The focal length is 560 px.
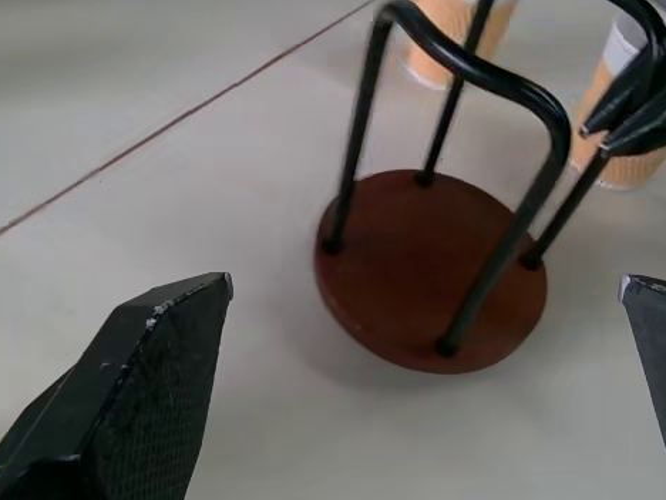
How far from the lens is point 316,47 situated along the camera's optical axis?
0.380 metres

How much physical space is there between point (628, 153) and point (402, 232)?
0.104m

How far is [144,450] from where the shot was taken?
69 mm

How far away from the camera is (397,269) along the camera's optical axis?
23.8 cm

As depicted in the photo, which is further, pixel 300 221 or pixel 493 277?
pixel 300 221

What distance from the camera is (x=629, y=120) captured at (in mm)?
169

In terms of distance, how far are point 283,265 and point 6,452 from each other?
0.616 ft

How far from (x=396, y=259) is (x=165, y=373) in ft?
0.570

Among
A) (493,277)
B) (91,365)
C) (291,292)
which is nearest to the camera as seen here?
(91,365)

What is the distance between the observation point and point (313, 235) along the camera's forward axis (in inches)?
10.25

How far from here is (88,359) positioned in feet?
0.226

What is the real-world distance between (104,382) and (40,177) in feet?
0.773

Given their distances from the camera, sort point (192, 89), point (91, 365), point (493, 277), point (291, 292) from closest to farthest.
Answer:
1. point (91, 365)
2. point (493, 277)
3. point (291, 292)
4. point (192, 89)

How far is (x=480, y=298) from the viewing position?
7.76 inches

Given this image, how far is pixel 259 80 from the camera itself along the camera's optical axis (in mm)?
344

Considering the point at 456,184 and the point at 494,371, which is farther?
the point at 456,184

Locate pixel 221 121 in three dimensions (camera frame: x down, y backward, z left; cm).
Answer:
(-7.0, -31.3, 6.1)

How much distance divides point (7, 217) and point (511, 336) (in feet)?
0.720

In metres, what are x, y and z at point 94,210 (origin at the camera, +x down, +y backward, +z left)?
(-0.018, -0.260, 0.107)

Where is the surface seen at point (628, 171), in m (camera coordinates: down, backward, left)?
(-0.044, -0.306, -0.167)

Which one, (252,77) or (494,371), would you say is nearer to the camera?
(494,371)

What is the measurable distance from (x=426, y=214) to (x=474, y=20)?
0.089 meters

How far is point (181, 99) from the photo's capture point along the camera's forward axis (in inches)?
12.62
